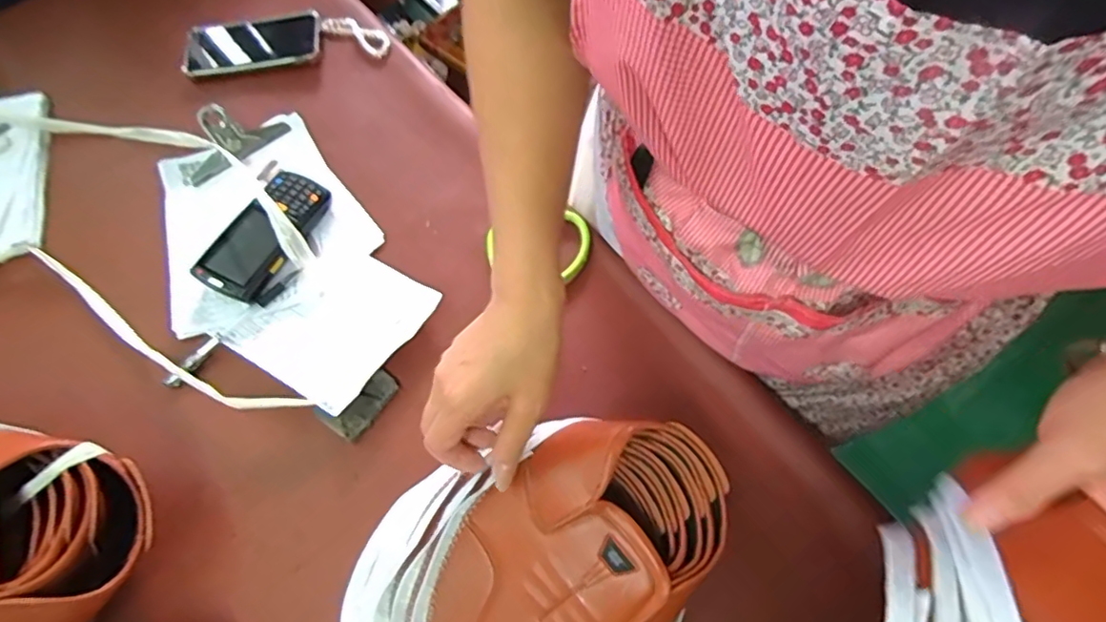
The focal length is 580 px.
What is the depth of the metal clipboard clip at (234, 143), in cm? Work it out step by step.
Edge pixels: (189, 182), (288, 124)
Physical span: about 12.6 cm
Apparent span = sqrt((288 - 189)^2 + (182 - 124)^2) = 115 px
Distance from the camera = focal length * physical span / apparent span = 580 * 12.6 / 115 = 63.5 cm
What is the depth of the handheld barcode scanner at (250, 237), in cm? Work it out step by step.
Edge pixels: (319, 184), (224, 294)
Physical span: about 14.8 cm
Apparent span = sqrt((319 - 224)^2 + (294 - 184)^2) = 145 px
Distance from the camera = focal length * physical span / apparent span = 580 * 14.8 / 145 = 59.2 cm
